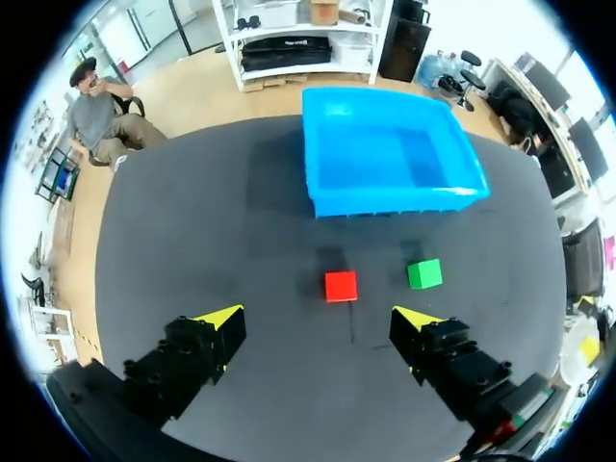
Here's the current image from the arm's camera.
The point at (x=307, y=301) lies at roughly 9 inches from the camera.
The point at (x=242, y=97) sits 50 inches from the camera.
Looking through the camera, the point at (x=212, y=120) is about 48 inches away.
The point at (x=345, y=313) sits 8 inches from the camera.
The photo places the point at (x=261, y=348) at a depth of 8 inches.
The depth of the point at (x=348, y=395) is 7 inches.
